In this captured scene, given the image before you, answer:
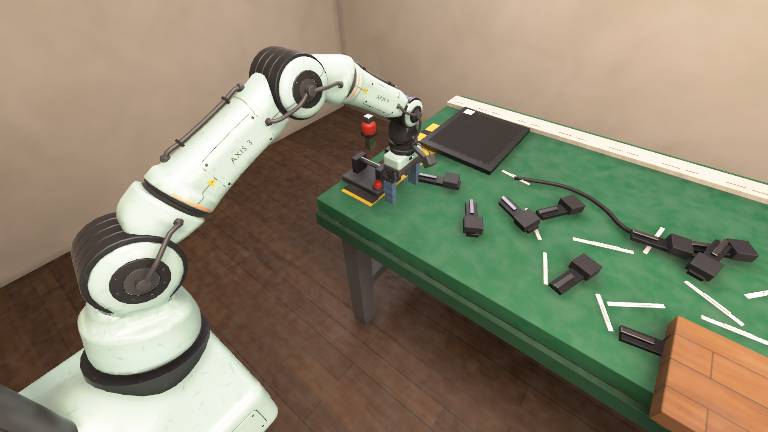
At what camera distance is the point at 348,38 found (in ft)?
8.603

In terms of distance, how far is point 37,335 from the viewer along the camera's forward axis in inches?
57.84

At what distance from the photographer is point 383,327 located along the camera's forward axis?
1465 millimetres

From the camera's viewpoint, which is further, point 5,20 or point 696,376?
point 5,20

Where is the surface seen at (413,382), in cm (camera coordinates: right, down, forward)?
(11.6, 65.6, 129.6)

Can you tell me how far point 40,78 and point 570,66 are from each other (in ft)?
8.391

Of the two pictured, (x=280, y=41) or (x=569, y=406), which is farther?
(x=280, y=41)

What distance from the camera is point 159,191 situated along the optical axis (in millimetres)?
399

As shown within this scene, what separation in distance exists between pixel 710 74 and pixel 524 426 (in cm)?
169.8

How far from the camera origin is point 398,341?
4.649ft

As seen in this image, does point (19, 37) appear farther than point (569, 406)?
Yes

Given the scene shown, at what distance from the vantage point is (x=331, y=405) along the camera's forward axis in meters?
1.243

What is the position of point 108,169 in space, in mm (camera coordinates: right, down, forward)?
(-1511, -255, 1804)

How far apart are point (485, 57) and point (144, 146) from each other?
2093 millimetres

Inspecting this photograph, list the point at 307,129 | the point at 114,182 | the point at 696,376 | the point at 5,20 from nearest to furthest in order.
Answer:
the point at 696,376 < the point at 5,20 < the point at 114,182 < the point at 307,129

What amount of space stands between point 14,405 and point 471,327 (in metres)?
1.394

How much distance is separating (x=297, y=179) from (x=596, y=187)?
176.7 cm

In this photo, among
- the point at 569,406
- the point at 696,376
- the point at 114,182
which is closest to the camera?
the point at 696,376

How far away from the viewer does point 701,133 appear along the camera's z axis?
1589 mm

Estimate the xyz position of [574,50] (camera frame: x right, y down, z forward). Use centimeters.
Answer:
(99.9, -86.8, 172.4)

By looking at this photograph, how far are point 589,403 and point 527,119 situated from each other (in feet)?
3.617

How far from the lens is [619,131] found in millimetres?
1801

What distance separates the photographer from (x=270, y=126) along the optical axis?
464 mm
